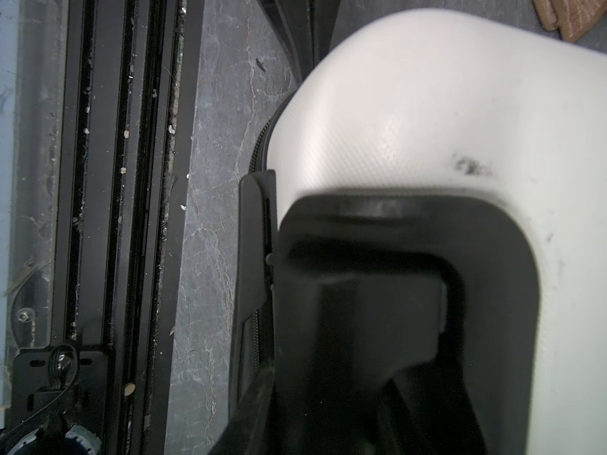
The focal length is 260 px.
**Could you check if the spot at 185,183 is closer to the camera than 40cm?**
yes

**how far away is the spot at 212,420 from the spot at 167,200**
About 23.7cm.

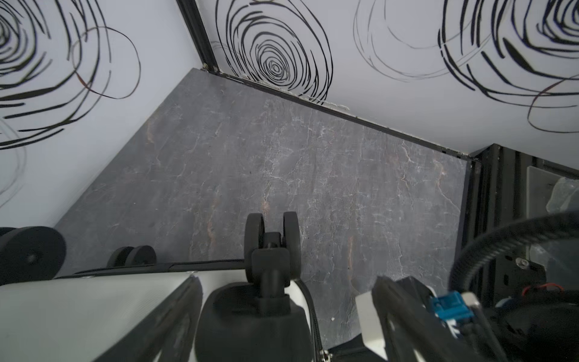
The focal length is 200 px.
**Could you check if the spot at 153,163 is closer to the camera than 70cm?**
yes

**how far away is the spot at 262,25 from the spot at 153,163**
About 37.6cm.

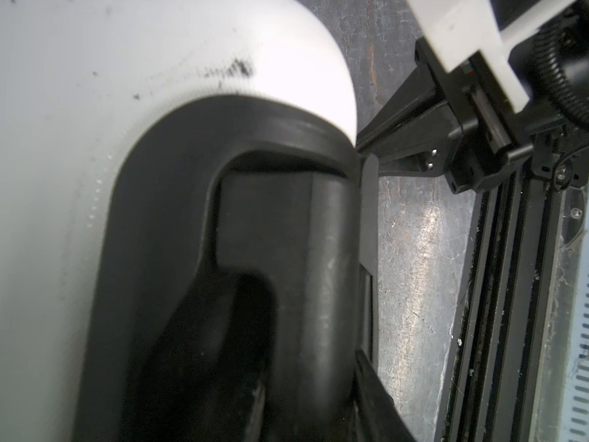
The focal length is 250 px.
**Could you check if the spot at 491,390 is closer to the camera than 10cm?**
no

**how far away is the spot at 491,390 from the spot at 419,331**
About 10.5cm.

